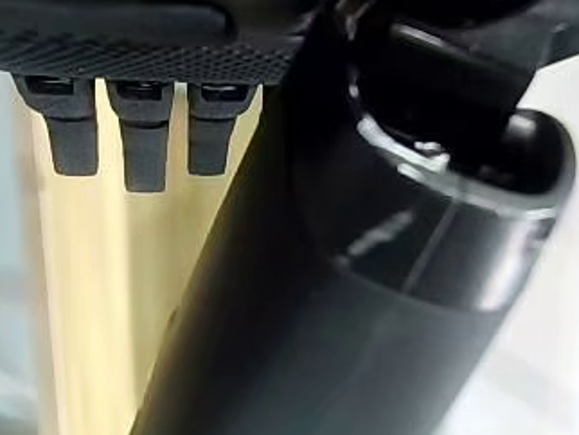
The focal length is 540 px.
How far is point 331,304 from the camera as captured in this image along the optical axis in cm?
6.1

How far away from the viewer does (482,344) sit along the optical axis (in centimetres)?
6.6

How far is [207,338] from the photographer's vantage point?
0.071 metres

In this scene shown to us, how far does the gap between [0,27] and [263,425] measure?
0.058 meters

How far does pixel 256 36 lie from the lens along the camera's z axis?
6.1 cm

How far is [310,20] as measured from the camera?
5.9 cm

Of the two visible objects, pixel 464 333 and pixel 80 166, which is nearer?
pixel 464 333

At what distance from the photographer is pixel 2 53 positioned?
0.227ft

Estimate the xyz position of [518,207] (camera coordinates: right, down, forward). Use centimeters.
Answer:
(2.2, -0.1, 5.6)

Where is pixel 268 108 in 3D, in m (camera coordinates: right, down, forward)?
(-0.003, -0.013, 0.064)

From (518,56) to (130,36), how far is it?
0.140ft

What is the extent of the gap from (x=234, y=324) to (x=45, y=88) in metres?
0.076

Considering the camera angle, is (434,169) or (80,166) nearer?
(434,169)

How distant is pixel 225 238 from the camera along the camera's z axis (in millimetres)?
70

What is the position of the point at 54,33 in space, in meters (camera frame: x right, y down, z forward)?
(-0.028, -0.022, 0.059)

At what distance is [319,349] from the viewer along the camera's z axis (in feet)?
0.207

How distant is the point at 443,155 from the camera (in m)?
0.063

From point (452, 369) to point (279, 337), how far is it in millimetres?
19

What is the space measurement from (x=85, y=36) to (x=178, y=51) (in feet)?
0.041

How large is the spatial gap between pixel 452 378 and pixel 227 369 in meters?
0.026
